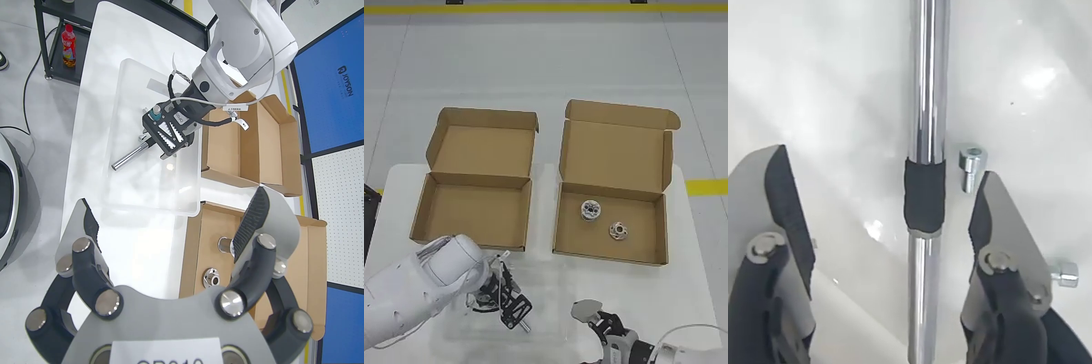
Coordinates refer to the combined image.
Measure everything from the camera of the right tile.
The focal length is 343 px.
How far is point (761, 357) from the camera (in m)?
0.069
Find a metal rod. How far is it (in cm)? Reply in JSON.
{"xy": [929, 34], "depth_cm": 12.7}
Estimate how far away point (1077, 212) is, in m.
0.157
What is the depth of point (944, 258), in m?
0.181
